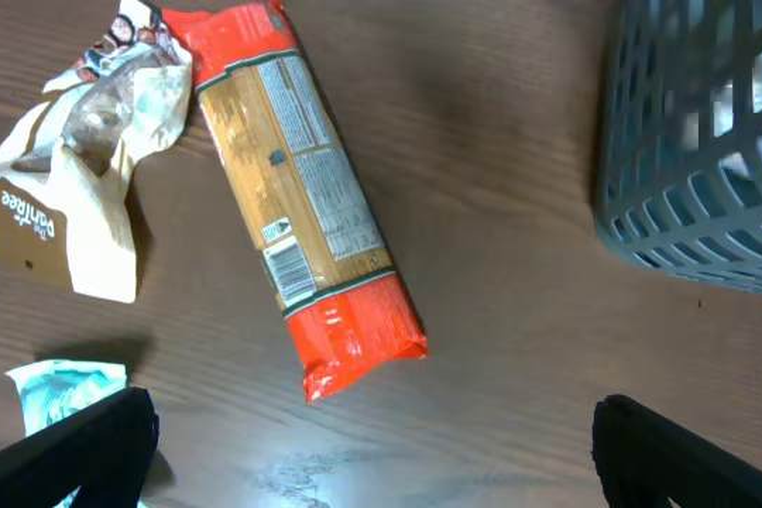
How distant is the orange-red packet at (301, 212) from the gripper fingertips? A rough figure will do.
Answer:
Around 236mm, I'd say.
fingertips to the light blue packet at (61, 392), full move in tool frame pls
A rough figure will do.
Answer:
The TCP reaches the light blue packet at (61, 392) after a tool-frame translation of 194mm to the left, 130mm down and 145mm forward.
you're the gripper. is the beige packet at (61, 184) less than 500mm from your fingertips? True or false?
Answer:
true
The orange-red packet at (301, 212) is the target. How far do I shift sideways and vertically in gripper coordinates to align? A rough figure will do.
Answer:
In the gripper's frame, pointing the fingers straight at the orange-red packet at (301, 212) calls for a shift of 50mm to the left and 41mm down.
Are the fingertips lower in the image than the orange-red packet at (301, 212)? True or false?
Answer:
True.
